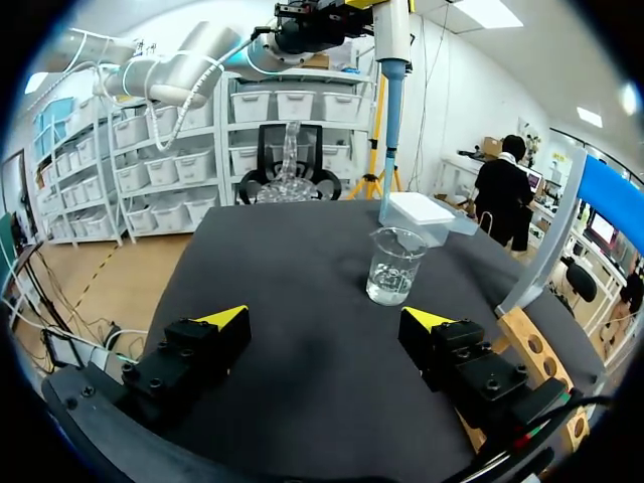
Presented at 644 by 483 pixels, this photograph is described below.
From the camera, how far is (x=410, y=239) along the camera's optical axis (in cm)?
24.7

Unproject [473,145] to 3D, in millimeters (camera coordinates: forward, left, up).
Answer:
(2298, -2104, 1280)

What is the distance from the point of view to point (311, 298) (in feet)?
0.850

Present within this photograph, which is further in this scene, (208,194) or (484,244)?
(208,194)

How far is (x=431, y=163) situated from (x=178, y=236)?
2951 millimetres

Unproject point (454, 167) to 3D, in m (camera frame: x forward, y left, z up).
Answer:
(1.903, -1.378, 0.726)

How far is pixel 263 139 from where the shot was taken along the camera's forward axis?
123.4cm

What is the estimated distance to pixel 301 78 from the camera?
1464mm

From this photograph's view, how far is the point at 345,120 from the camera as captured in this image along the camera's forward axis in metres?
1.481

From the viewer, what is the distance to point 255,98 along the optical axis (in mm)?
1227

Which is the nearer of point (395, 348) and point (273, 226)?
point (395, 348)

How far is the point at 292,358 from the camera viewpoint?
184mm

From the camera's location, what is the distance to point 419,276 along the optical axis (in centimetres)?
30.2

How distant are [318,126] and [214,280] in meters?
1.295

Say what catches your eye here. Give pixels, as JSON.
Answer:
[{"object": "beaker", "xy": [392, 266]}]

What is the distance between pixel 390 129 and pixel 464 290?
262 millimetres

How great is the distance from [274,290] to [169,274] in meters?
1.514

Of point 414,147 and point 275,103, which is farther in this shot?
point 414,147
